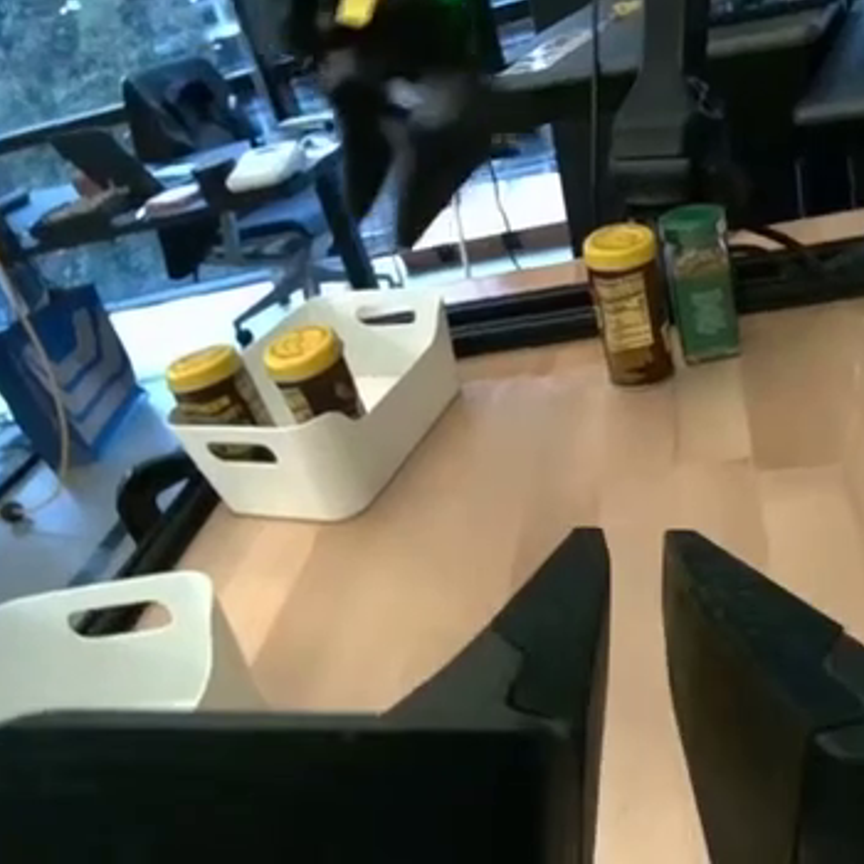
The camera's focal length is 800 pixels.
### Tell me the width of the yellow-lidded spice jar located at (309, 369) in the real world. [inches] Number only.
1.7

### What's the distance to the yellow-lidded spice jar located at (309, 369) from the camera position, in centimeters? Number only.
49.1

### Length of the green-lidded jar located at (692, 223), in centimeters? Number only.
11.0

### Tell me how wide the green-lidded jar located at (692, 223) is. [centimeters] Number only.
4.3

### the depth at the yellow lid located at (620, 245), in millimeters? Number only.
537

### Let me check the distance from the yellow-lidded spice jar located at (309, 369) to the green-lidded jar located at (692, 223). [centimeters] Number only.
27.0

